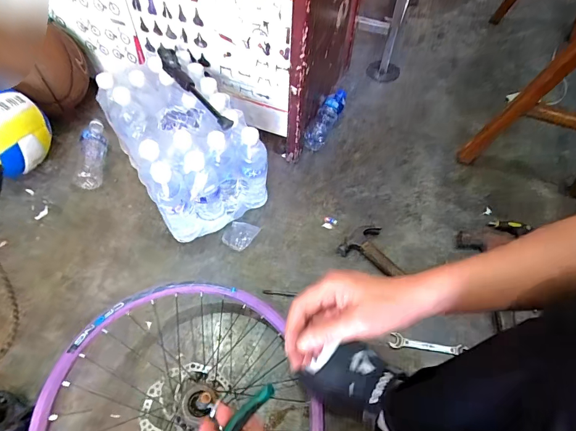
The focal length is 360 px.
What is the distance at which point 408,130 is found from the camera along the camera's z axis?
103.2cm

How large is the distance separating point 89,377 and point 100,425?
84 mm

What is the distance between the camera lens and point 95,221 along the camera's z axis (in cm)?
82.3

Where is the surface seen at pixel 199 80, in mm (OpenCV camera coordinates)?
(-192, -292, 770)

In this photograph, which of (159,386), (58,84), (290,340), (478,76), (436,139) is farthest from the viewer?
(478,76)

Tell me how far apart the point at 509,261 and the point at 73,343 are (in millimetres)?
583

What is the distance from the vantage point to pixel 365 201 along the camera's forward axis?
87.7cm

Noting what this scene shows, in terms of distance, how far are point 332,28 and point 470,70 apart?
546 millimetres

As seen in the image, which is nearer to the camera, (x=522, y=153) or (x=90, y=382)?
(x=90, y=382)

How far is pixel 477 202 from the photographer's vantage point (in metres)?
0.88

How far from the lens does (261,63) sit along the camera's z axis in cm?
80.1

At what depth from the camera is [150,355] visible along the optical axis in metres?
0.65

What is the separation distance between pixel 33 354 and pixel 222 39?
73.4 centimetres

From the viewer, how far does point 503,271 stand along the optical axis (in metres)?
0.35

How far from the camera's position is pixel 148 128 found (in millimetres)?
676

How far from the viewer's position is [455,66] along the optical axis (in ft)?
3.87

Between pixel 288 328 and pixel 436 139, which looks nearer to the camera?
pixel 288 328

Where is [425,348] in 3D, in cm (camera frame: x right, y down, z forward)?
(26.3, 25.5, 68.1)

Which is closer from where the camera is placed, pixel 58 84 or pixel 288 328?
pixel 288 328

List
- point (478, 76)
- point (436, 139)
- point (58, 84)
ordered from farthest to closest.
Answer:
point (478, 76) → point (436, 139) → point (58, 84)

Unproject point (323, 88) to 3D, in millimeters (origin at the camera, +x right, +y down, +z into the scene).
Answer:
(103, -368, 1027)

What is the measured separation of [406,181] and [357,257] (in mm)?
277

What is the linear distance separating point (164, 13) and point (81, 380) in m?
0.77
